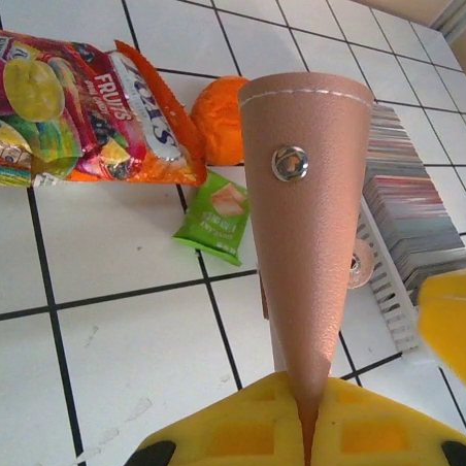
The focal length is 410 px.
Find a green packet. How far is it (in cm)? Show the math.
Location: (218, 213)
Opposite edges: (192, 204), (244, 228)
Apparent span = sqrt((244 - 192)**2 + (228 - 204)**2) = 57 px
True span ~ 4.3 cm
Distance from the camera = focal length * true span / apparent span = 410 * 4.3 / 57 = 30.9 cm
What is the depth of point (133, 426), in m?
0.234
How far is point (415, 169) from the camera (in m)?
0.399
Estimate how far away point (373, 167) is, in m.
0.363
